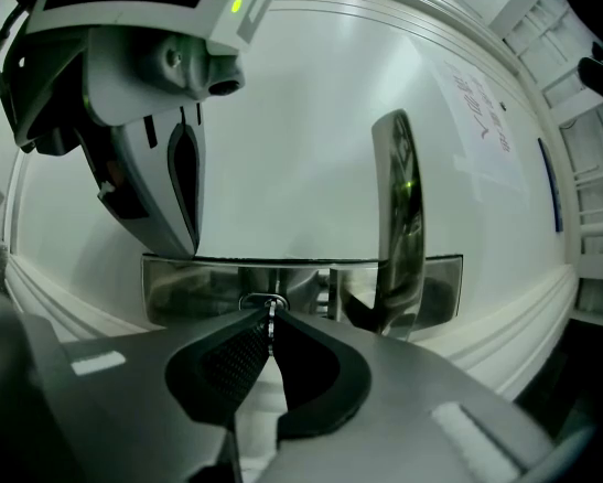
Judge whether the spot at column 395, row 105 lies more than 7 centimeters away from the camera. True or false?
True.
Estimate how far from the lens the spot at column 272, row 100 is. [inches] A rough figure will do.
5 inches.
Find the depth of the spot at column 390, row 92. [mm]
148 millimeters.
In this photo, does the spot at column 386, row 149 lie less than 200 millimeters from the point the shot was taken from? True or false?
True.
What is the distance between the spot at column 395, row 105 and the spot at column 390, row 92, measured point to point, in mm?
22 millimeters.
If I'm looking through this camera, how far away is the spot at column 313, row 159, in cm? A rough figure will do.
14 centimeters.
